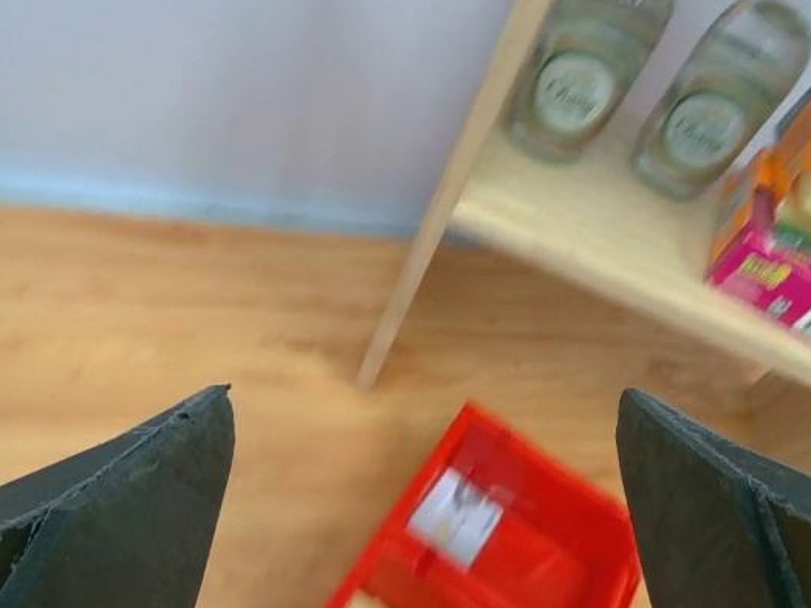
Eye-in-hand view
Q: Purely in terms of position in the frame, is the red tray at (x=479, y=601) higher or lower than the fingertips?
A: The red tray at (x=479, y=601) is lower in the frame.
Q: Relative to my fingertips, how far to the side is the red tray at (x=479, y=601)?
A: Probably 0.030 meters to the right.
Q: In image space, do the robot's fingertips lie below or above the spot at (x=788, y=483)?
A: The robot's fingertips appear above the spot at (x=788, y=483) in the frame.
